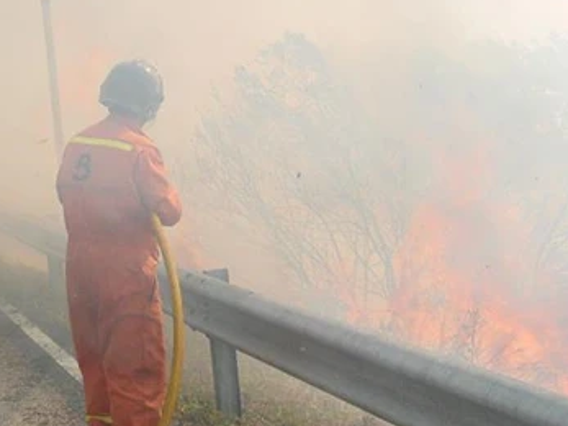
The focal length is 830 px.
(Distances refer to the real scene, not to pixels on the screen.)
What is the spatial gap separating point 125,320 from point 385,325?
37307mm

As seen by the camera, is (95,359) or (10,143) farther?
(10,143)

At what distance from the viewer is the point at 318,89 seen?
40648 millimetres

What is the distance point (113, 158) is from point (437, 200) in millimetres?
39892

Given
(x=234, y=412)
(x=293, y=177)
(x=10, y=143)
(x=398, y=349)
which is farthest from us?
(x=293, y=177)

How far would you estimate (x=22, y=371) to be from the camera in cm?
513

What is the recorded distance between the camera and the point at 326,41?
129 ft

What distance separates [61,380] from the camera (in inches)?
194

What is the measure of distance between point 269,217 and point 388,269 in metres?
6.64

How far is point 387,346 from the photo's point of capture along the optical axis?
10.8ft

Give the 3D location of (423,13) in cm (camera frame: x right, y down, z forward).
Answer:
(678, -974, 4135)

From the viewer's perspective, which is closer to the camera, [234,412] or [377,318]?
[234,412]

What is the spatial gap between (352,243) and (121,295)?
1553 inches

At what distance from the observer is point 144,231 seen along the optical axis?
3478 mm

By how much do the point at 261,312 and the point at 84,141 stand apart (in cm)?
117

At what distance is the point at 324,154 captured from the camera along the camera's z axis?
42868 millimetres

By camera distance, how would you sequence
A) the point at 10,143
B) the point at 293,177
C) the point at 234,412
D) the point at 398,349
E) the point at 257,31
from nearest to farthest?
the point at 398,349 < the point at 234,412 < the point at 10,143 < the point at 257,31 < the point at 293,177

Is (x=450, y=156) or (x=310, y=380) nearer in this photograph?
(x=310, y=380)

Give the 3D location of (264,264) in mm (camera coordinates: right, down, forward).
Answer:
(-1027, 2673, 42811)

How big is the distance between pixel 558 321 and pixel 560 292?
5.30ft

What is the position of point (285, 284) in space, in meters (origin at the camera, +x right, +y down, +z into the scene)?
(0.07, 3.56, 41.42)

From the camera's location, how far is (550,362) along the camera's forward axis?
42.6 meters

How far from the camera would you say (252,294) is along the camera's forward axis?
4.15 metres
